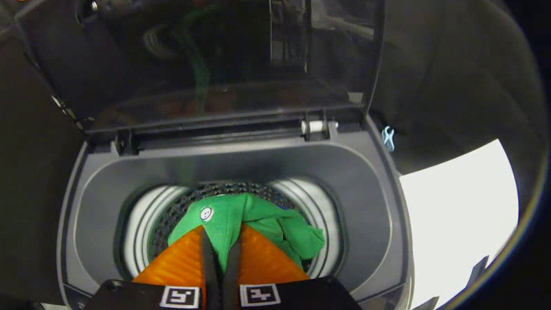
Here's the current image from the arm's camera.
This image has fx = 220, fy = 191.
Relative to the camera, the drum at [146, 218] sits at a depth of 11 in.
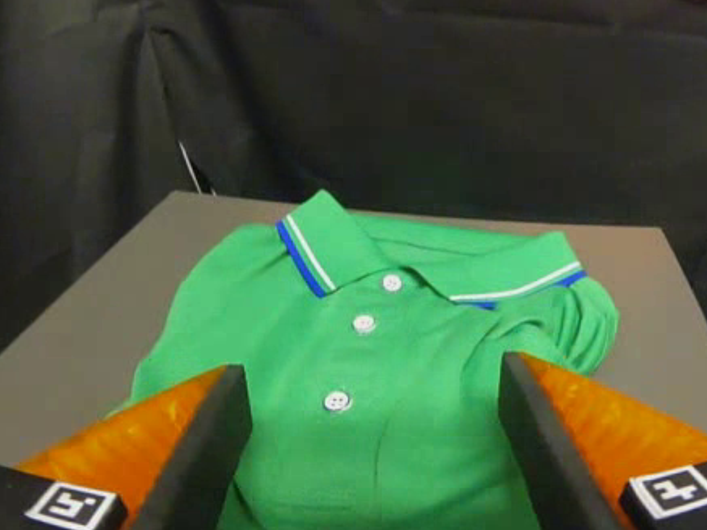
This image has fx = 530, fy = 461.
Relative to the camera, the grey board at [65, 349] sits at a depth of 11 in.
